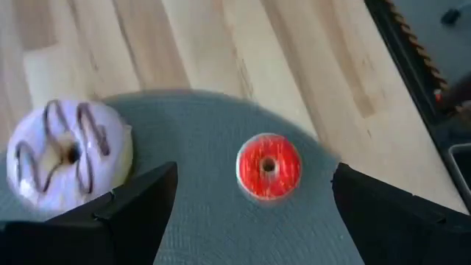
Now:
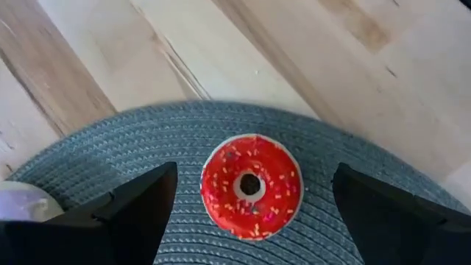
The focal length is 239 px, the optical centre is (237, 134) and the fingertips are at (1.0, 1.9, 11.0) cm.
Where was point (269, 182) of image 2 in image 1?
[282, 166]
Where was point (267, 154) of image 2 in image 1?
[285, 150]
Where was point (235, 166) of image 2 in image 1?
[263, 152]
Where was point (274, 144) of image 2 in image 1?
[291, 145]
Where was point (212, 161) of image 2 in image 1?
[249, 144]
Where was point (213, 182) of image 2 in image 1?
[250, 155]
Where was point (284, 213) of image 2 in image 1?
[286, 186]
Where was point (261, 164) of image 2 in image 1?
[279, 155]
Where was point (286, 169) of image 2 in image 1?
[294, 162]
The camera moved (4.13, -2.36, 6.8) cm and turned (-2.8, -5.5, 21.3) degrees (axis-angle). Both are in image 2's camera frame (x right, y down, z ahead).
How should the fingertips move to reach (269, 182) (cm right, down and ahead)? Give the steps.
Same point in image 1: (282, 166)
Lens distortion: small
With the camera's turn undone = (282, 166) rotated by (2.8, 5.5, -21.3) degrees = (312, 132)
Disparity in y = 132 - 182 = -50 px
Pixels from centre = 132 - 134 = -2 px
Depth = (focal length * move down - pixels from centre * move ahead) / disparity = (239 * (-2.36) - (-2) * 6.8) / (-50) = (-564.04 - (-13.6)) / (-50) = -550.44 / (-50) = 11.0 cm
Right of the camera = (x - centre x) * depth / focal length = (269 - 237) * 11.0 / 239 = 1.5 cm
Down from the camera = (y - centre y) * depth / focal length = (182 - 134) * 11.0 / 239 = 2.2 cm
From the fingertips = (right, down, depth) - fingertips = (1.5, 2.2, 11.0) - (1.0, 1.9, 11.0) = (0.5, 0.3, 0.0) cm
Would closing now pinch that exact spot? yes
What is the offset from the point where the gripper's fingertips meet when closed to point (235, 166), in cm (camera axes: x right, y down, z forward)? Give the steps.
Same point in image 1: (263, 152)
Lens distortion: small
With the camera's turn undone = (263, 152) rotated by (2.8, 5.5, -21.3) degrees = (289, 126)
Disparity in x = 289 - 235 = 54 px
Pixels from centre = 289 - 237 = 52 px
Depth = (focal length * move right - pixels from centre * move ahead) / disparity = (239 * 4.13 - 52 * 6.8) / 54 = (987.07 - 353.6) / 54 = 633.47 / 54 = 11.7 cm
Right of the camera = (x - centre x) * depth / focal length = (235 - 237) * 11.7 / 239 = -0.1 cm
Down from the camera = (y - centre y) * depth / focal length = (166 - 134) * 11.7 / 239 = 1.6 cm
From the fingertips = (right, down, depth) - fingertips = (-0.1, 1.6, 11.7) - (1.0, 1.9, 11.0) = (-1.1, -0.3, 0.7) cm
Would closing now pinch that exact spot? maybe
